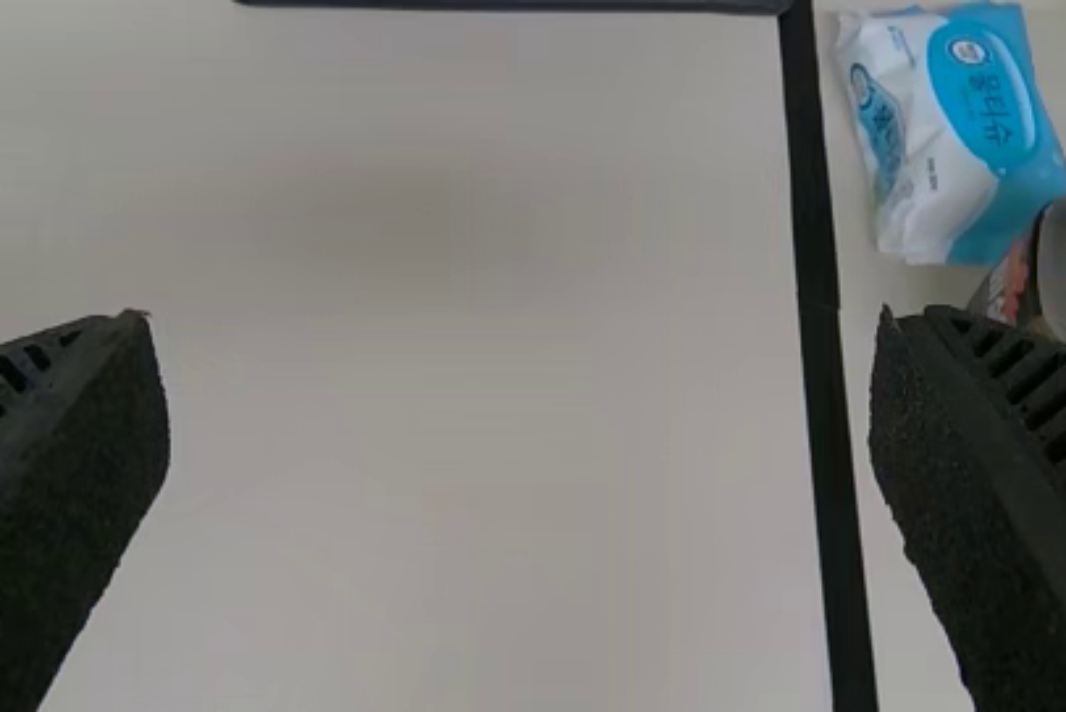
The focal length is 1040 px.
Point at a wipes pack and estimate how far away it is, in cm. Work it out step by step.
Pixel: (962, 148)
Endpoints: (865, 150), (1044, 111)
Span in pixels = √((1044 - 865)² + (150 - 111)²) = 183 px
Actual span ≈ 8.1 cm
Depth = focal length × actual span / span in pixels = 1040 × 8.1 / 183 = 46.0 cm
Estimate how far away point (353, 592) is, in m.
0.413
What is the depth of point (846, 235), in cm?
48.8
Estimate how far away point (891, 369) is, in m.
0.107
